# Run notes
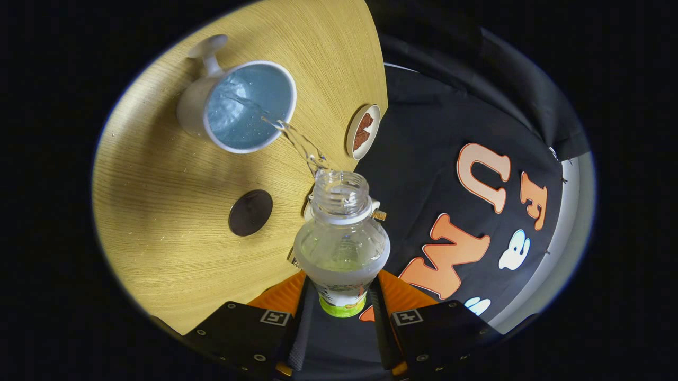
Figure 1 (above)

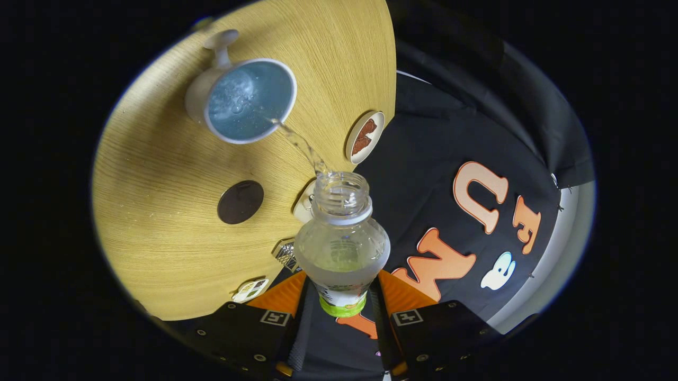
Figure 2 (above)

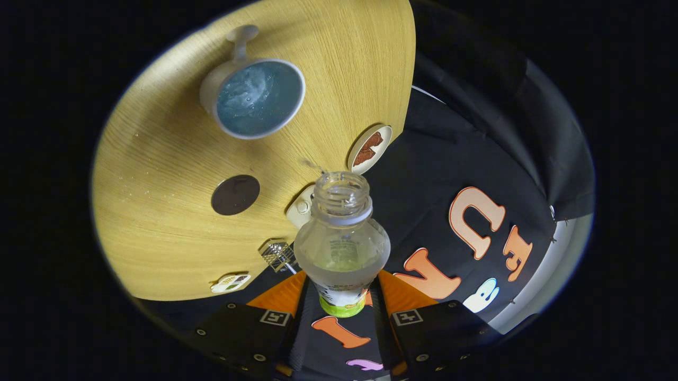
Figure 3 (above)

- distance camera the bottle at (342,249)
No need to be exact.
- ~88 millimetres
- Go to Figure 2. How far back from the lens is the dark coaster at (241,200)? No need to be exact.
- ~239 millimetres
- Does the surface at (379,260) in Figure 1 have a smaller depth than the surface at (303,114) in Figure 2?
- yes
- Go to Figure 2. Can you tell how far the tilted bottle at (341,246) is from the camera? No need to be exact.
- ~89 millimetres
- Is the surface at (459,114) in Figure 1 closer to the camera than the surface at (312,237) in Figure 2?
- no
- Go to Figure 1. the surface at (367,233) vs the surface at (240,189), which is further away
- the surface at (240,189)
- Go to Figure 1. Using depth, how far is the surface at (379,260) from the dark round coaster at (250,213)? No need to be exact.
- ~223 millimetres
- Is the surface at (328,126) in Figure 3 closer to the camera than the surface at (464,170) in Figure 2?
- yes
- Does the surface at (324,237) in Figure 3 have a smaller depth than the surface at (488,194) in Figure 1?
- yes
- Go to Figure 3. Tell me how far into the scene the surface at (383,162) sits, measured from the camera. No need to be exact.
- ~706 millimetres
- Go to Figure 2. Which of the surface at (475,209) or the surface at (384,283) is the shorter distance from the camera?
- the surface at (384,283)
